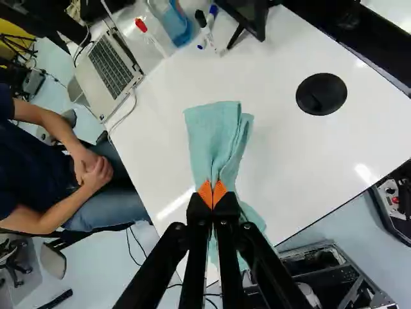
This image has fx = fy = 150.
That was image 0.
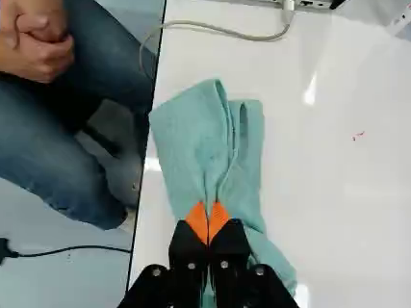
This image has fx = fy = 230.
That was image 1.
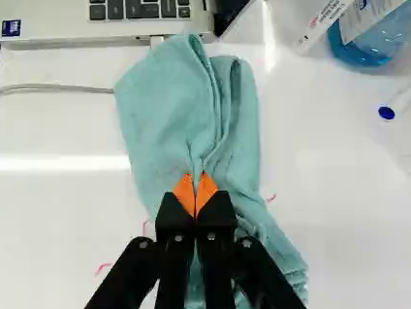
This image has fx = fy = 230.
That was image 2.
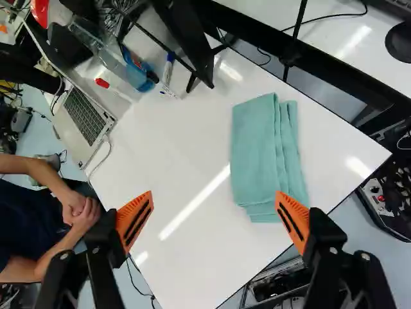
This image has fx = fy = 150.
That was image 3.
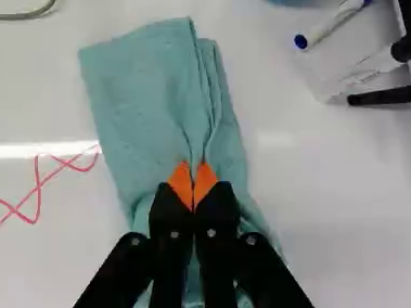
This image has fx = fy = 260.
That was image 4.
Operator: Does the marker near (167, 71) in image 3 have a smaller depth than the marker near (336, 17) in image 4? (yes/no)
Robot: No.
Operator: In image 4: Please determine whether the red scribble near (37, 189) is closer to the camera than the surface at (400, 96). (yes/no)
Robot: Yes.
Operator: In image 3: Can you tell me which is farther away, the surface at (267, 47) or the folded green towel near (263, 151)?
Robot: The surface at (267, 47).
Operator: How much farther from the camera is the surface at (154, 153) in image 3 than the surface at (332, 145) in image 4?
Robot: 17.9 cm.
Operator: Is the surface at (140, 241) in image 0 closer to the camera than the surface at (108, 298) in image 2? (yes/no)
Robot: No.
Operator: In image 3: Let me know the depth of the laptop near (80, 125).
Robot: About 56.2 cm.
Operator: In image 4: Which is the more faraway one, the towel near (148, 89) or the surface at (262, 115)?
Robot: The surface at (262, 115).
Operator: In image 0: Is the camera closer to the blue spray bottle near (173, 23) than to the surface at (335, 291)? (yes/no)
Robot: Yes.
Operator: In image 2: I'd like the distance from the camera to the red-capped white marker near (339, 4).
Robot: About 18.7 cm.
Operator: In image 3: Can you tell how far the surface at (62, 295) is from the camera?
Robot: About 8.1 cm.
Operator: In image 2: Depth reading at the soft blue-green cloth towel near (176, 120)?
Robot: About 19.7 cm.
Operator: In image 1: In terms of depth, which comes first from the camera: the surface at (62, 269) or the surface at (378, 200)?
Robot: The surface at (378, 200).
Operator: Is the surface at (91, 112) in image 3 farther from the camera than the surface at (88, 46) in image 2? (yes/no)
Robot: Yes.
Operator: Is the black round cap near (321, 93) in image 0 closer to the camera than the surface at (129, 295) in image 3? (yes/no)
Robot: Yes.
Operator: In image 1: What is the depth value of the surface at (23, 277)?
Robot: About 91.3 cm.
